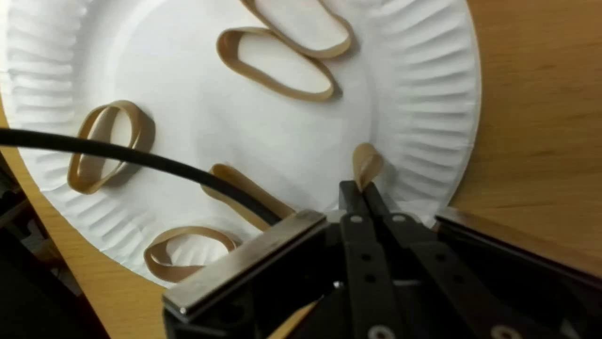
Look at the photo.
The surface at (546, 269) and the paper plate at pixel (430, 94) differ in depth, and the closer of them is the surface at (546, 269).
Of the surface at (203, 132) and the surface at (185, 19), the more distant from the viewpoint is the surface at (203, 132).
In this image, the depth of the surface at (263, 146) is roughly 18 cm.
The z-distance from the camera to the surface at (467, 84) is 16 cm.
The camera is separated from the surface at (502, 203) by 19 cm.
distance from the paper plate at pixel (430, 94) to the surface at (298, 70) is roughly 6 cm
The surface at (298, 70) appears at a camera distance of 16 cm.
The straight-line distance between the surface at (263, 146) and the surface at (467, 84) is 10 cm.
